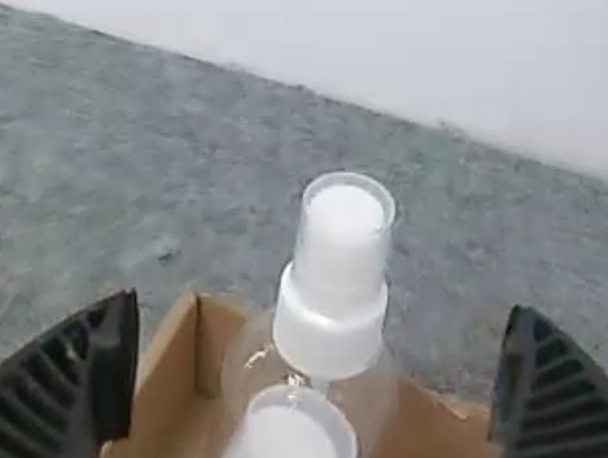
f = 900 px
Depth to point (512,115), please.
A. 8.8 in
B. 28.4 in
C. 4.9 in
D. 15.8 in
D
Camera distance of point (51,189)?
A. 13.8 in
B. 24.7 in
A
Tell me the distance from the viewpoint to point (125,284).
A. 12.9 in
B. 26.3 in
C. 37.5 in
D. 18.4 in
A
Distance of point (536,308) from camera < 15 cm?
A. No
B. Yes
A
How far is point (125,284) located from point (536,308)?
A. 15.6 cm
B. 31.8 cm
A
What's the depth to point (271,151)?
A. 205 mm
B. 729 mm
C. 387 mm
C
